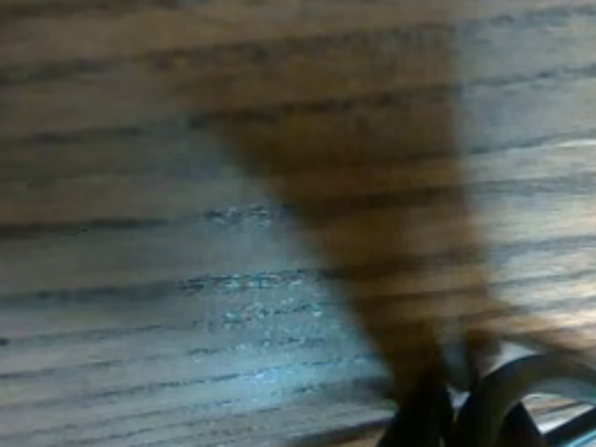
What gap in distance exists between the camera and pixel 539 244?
0.076 m

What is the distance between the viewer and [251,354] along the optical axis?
0.274ft

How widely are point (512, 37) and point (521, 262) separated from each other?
0.102ft

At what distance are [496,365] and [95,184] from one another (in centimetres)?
5.7

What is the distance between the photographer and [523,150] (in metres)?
0.064

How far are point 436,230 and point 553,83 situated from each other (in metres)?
0.019

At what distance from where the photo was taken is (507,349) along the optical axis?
9.2 cm

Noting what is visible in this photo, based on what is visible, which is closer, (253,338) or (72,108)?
(72,108)

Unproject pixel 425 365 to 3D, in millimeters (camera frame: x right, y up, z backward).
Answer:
(16, -17, -92)

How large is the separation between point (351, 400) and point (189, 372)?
0.86 inches

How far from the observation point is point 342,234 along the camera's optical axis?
70mm

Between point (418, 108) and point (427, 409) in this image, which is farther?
point (427, 409)

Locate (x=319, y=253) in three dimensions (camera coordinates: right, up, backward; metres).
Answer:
(0.002, -0.003, -0.072)

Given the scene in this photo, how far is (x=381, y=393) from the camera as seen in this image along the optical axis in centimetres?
9.5

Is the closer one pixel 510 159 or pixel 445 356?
pixel 510 159

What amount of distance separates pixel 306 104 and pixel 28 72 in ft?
0.060

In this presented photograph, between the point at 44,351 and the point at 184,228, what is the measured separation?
0.82 inches

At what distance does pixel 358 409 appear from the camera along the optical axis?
9.7 centimetres

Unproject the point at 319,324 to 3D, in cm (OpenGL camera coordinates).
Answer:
(0.3, -1.0, -8.1)

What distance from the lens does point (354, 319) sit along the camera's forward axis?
0.268 feet

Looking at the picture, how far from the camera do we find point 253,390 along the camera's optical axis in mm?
90
